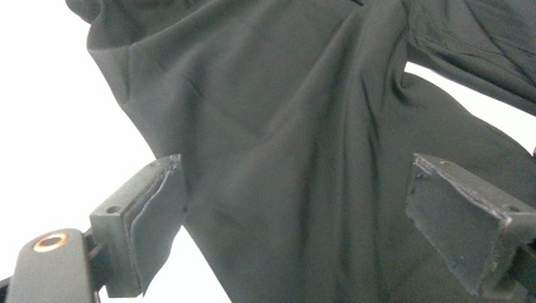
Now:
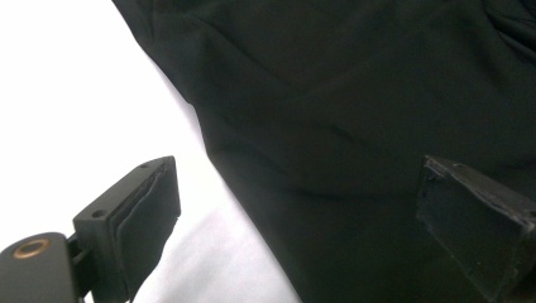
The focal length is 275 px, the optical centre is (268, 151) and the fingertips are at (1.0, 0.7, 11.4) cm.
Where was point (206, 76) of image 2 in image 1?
[182, 131]
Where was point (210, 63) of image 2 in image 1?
[185, 117]
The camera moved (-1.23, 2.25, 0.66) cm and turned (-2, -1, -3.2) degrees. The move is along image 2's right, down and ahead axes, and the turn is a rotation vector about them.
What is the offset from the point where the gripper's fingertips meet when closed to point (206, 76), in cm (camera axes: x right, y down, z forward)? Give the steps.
Same point in image 1: (182, 131)
Lens distortion: small
Without the rotation = (182, 131) rotated by (2, 1, 3.2) degrees = (188, 117)
Shift in y = 117 − 76 = 41 px
Pixels from centre = 117 − 151 = -34 px
Depth = (focal length × move down − pixels from centre × move ahead) / shift = (275 × 2.25 − (-34) × 0.66) / 41 = (618.75 − (-22.44)) / 41 = 641.19 / 41 = 15.6 cm
Right of the camera = (x − centre x) × depth / focal length = (206 − 268) × 15.6 / 275 = -3.5 cm
Down from the camera = (y − centre y) × depth / focal length = (76 − 151) × 15.6 / 275 = -4.3 cm
Offset = (right, down, depth) − fingertips = (-3.5, -4.3, 15.6) − (1.0, 0.7, 11.4) = (-4.5, -5.0, 4.2) cm
If I closed now, would that point be between the fingertips? no
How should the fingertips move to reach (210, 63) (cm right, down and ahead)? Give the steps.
Same point in image 1: (185, 117)
Lens distortion: small
Without the rotation = (185, 117) rotated by (2, 1, 3.2) degrees = (192, 103)
Shift in y = 103 − 63 = 40 px
Pixels from centre = 103 − 151 = -48 px
Depth = (focal length × move down − pixels from centre × move ahead) / shift = (275 × 2.25 − (-48) × 0.66) / 40 = (618.75 − (-31.68)) / 40 = 650.43 / 40 = 16.3 cm
Right of the camera = (x − centre x) × depth / focal length = (210 − 268) × 16.3 / 275 = -3.4 cm
Down from the camera = (y − centre y) × depth / focal length = (63 − 151) × 16.3 / 275 = -5.2 cm
Offset = (right, down, depth) − fingertips = (-3.4, -5.2, 16.3) − (1.0, 0.7, 11.4) = (-4.4, -5.9, 4.9) cm
If I closed now, would that point be between the fingertips? no
